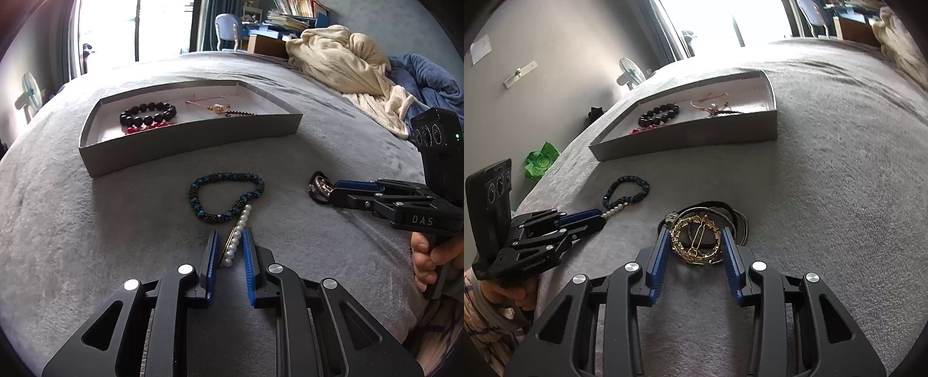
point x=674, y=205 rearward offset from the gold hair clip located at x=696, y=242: 1.3 in
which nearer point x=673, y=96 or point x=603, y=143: Point x=603, y=143
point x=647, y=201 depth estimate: 6.8 in
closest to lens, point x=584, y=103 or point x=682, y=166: Point x=682, y=166
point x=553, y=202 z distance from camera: 10.2 in
